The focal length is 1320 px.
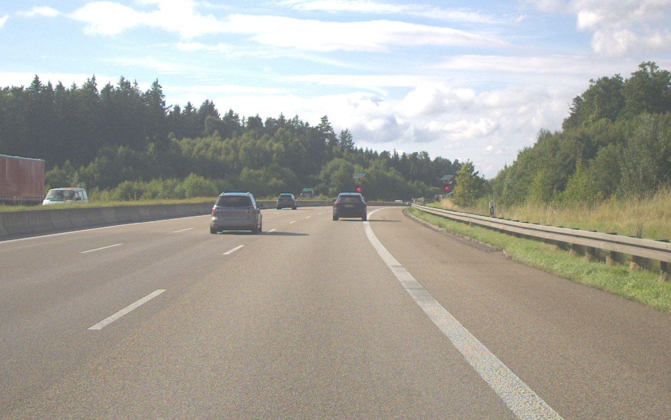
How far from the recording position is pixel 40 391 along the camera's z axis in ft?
32.6

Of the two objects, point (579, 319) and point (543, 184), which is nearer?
point (579, 319)

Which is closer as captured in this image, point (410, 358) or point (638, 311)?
point (410, 358)

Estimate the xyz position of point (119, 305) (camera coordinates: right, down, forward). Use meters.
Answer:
(-2.81, 1.24, 17.24)

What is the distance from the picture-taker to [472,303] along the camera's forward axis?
18.0 m

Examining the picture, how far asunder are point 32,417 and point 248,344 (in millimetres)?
4403

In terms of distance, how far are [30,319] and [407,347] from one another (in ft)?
16.4

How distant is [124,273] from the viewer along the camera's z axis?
2393 cm

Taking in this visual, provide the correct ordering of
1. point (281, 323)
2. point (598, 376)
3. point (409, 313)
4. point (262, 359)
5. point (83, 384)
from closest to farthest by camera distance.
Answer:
point (83, 384) < point (598, 376) < point (262, 359) < point (281, 323) < point (409, 313)

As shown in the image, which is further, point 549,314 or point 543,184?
point 543,184

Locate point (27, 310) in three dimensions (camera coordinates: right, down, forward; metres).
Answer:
(-3.86, 1.24, 16.52)

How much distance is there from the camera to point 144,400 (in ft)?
31.4

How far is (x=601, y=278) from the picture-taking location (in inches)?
885

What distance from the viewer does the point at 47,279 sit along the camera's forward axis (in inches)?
873

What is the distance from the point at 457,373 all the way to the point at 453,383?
0.80 meters

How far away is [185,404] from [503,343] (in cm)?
479

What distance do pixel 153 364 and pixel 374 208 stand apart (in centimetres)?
6279

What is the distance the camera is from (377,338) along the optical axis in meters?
13.8

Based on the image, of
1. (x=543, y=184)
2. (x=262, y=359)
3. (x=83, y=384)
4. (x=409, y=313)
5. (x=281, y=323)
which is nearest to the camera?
(x=83, y=384)

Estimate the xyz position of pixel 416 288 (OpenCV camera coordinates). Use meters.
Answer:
(1.27, 1.22, 20.73)

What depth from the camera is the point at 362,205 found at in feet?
244

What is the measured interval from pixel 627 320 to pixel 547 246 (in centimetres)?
1680

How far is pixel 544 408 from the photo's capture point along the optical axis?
9.29m
